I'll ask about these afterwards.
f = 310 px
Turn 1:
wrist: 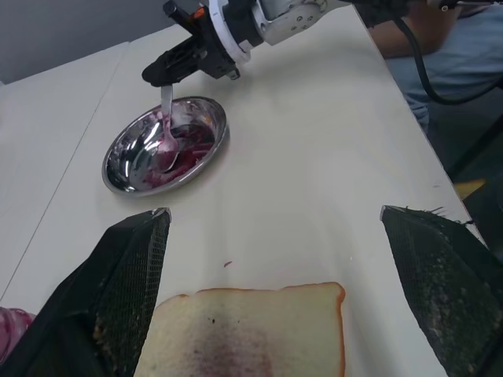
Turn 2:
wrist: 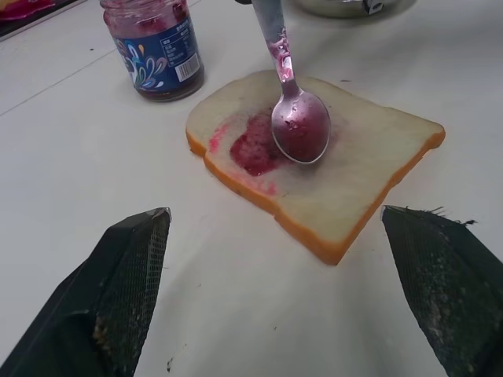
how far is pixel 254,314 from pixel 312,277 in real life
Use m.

0.032

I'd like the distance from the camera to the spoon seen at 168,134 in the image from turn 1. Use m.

0.355

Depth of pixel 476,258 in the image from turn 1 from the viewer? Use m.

0.064

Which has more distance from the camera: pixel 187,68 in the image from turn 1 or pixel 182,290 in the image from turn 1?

pixel 187,68 in the image from turn 1

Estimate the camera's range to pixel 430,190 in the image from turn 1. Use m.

0.224

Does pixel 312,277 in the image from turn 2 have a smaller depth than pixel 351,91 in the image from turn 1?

Yes.

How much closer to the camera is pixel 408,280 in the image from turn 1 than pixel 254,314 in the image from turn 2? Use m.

0.054

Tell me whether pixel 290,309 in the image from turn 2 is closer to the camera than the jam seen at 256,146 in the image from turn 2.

Yes.

